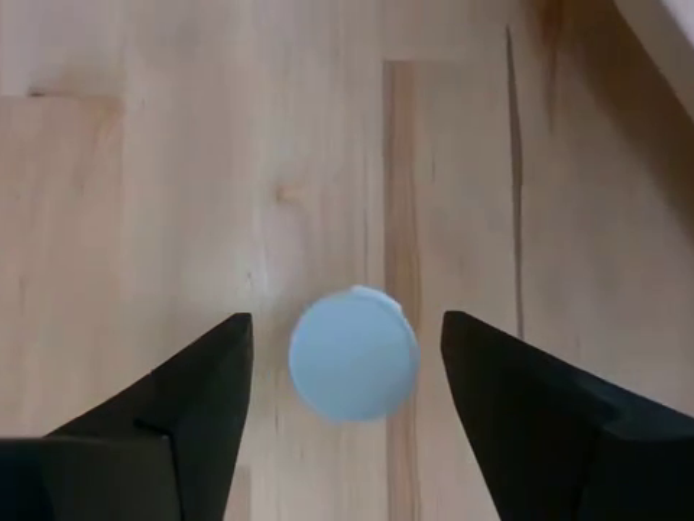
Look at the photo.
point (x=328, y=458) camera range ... 5.8 inches.
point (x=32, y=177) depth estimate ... 5.8 inches.
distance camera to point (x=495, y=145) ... 6.3 inches.
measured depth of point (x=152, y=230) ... 5.8 inches.
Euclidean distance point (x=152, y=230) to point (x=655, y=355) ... 6.6 inches.
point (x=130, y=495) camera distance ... 1.8 inches.
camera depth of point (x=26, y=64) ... 5.9 inches.
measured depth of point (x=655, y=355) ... 6.2 inches.
